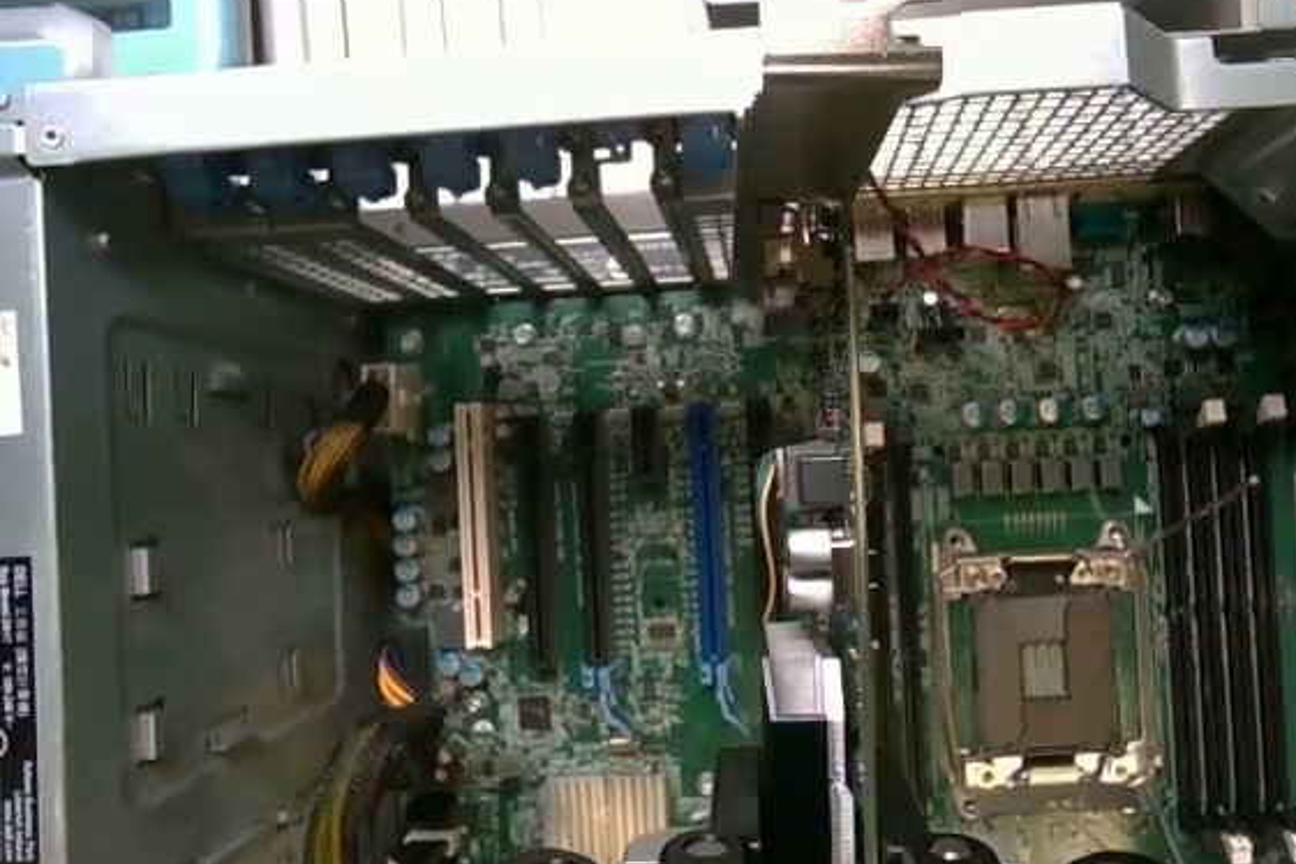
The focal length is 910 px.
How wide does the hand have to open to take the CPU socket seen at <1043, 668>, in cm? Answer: ~7.3cm
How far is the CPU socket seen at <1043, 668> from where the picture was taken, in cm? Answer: ~31.9cm
